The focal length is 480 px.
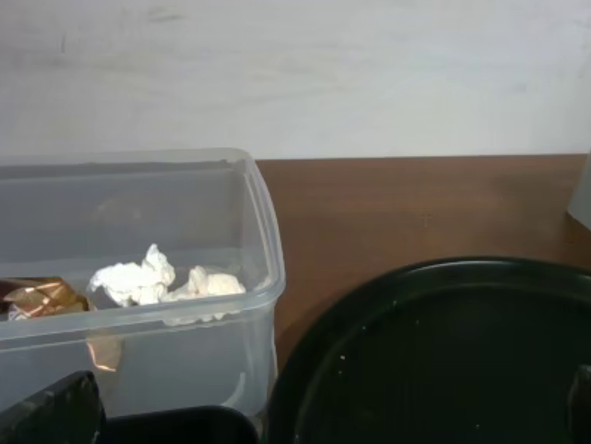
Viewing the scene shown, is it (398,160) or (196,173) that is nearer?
(196,173)

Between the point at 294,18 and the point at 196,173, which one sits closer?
the point at 196,173

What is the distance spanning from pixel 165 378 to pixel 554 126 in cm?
64.5

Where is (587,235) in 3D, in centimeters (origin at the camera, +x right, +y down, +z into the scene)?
(31.2, 1.4, 48.3)

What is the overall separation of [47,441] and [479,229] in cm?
47.2

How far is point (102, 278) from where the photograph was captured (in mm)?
352

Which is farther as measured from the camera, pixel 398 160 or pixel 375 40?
pixel 398 160

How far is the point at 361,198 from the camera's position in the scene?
1.789 ft

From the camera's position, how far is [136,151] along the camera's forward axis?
0.61 m

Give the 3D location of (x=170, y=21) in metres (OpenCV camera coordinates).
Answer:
(-0.138, -0.222, 0.545)

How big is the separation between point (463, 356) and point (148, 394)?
0.21 metres

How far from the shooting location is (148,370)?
235 mm

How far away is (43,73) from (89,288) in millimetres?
312

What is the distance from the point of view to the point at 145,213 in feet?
1.27

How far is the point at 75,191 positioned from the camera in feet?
1.21

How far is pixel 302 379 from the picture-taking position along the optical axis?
298 millimetres

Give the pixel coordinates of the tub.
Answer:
(72,278)

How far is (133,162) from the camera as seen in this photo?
1.203ft
